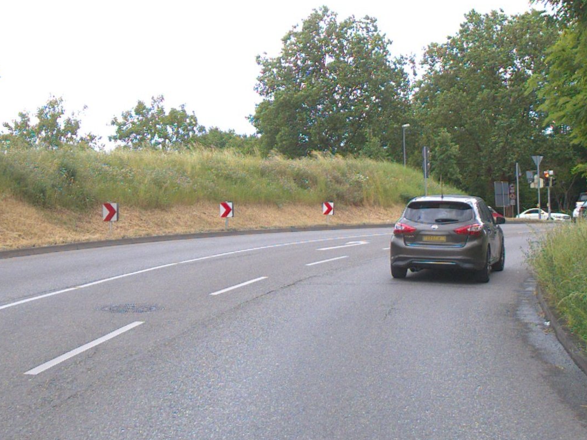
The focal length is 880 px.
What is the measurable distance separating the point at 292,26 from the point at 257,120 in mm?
8230

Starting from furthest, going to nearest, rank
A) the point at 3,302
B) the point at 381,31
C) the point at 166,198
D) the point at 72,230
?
the point at 381,31 → the point at 166,198 → the point at 72,230 → the point at 3,302

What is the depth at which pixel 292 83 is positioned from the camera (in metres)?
72.2

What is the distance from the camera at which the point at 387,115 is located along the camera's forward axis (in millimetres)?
77775

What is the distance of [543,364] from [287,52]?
6676 centimetres

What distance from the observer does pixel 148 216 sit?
3081cm

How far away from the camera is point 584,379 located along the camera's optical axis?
758cm

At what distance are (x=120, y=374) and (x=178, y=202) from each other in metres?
26.1

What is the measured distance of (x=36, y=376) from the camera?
712cm

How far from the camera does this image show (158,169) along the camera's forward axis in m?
35.2

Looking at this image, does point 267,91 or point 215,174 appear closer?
point 215,174

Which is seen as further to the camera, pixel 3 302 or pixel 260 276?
pixel 260 276

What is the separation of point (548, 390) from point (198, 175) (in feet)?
99.9

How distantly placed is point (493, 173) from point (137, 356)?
7412cm

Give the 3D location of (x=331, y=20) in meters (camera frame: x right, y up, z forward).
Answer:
(3.22, 16.03, 73.81)

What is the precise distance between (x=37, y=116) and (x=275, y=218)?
2529 centimetres

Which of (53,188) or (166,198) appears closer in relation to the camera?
(53,188)

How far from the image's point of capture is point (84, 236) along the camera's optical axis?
25.6 metres

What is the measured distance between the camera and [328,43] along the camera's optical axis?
72533 millimetres

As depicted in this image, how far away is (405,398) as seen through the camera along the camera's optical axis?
22.0 feet

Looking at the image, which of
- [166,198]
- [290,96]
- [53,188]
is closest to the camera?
[53,188]

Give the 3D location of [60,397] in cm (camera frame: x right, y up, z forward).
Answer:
(-173, -125, 655)

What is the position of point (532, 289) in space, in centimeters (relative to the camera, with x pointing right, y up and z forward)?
(392, -109, 1457)
